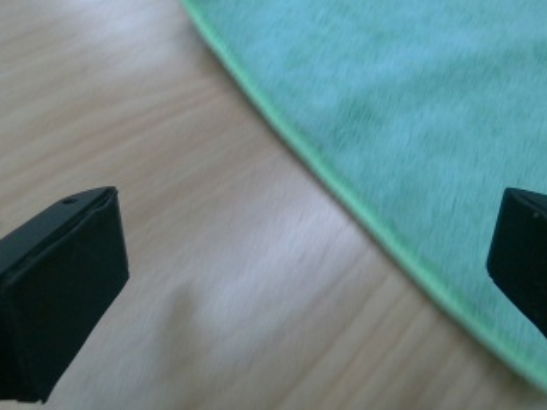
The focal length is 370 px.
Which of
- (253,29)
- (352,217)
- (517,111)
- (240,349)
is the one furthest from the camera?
(253,29)

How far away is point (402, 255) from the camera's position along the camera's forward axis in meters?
0.132

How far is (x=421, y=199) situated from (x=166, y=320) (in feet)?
0.337

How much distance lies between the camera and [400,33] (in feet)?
0.603

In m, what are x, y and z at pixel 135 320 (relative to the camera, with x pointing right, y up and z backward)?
(-0.045, -0.038, -0.123)

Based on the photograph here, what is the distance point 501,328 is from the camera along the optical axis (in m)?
0.121

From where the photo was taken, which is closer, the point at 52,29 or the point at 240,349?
the point at 240,349

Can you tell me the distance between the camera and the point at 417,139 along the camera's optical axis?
6.10 inches

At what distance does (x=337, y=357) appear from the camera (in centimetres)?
11.8

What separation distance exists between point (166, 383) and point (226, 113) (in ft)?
0.349

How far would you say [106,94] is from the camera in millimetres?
166

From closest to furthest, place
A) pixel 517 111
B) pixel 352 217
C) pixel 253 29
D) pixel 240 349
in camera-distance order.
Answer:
pixel 240 349 < pixel 352 217 < pixel 517 111 < pixel 253 29

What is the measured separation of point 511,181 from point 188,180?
0.129m

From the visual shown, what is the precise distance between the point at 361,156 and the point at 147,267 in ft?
0.304

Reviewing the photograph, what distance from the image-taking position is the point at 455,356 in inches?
4.61

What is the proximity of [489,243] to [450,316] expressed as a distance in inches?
1.29

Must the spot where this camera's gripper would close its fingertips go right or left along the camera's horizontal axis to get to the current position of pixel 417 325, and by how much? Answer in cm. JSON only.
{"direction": "right", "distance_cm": 4.0}

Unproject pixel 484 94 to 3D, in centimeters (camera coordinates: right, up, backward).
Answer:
(9.6, 5.0, -16.6)

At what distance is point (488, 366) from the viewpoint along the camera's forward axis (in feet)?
0.380

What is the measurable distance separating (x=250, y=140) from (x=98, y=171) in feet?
0.203

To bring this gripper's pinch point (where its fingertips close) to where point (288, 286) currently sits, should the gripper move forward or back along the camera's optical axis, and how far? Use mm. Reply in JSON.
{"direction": "forward", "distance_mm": 20}

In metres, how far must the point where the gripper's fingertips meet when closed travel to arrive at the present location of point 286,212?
0.034

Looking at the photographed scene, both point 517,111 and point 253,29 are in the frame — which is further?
point 253,29

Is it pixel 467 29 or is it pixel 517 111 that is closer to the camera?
pixel 517 111

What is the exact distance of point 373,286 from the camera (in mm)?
127

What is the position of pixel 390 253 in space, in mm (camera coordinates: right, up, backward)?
(42, -18, -133)

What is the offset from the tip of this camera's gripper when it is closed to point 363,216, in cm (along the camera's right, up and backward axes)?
(2.6, -0.9, -3.2)
